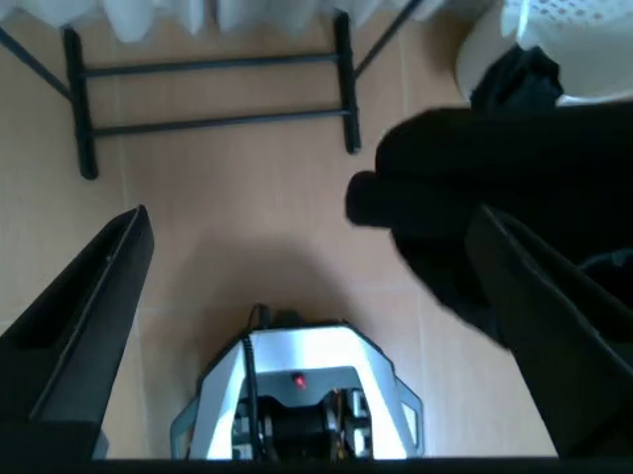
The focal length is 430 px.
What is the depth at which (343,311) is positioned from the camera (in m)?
1.284

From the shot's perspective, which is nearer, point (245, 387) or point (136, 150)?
point (245, 387)

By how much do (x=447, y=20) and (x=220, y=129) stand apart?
29.93 inches

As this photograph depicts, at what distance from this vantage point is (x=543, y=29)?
1.327 metres

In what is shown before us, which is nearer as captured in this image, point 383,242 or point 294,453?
point 294,453

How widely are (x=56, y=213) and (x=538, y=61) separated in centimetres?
125.2

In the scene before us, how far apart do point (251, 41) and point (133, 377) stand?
0.996 m

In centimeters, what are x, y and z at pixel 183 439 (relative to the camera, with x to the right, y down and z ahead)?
(-35.2, 53.9, 112.6)

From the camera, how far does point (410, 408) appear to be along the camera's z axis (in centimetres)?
108.6

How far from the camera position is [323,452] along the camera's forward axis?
102.7 cm

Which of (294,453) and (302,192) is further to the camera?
(302,192)

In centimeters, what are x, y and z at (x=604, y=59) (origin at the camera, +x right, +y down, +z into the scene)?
(77.5, -47.9, 122.5)

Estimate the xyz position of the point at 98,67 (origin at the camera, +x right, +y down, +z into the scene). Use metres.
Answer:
(-0.594, -0.463, 1.135)

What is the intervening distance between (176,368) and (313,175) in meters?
0.668

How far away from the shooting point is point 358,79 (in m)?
1.279

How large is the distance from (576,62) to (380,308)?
35.38 inches

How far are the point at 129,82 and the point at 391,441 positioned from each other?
114.8 cm

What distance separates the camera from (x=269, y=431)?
103.3 centimetres

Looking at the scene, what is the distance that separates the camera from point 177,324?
1184 mm

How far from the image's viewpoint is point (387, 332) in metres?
1.310

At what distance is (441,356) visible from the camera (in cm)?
134.4
